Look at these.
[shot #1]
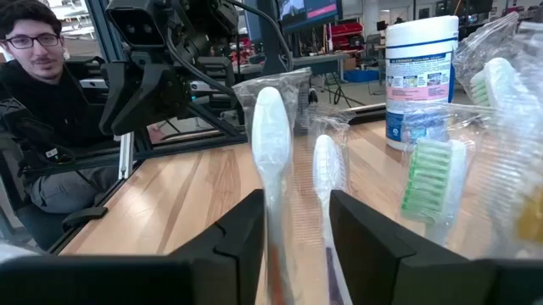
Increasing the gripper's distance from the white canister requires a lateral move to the left.
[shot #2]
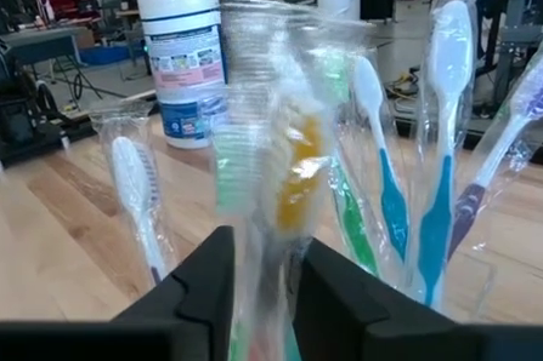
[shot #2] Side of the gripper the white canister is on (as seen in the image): left
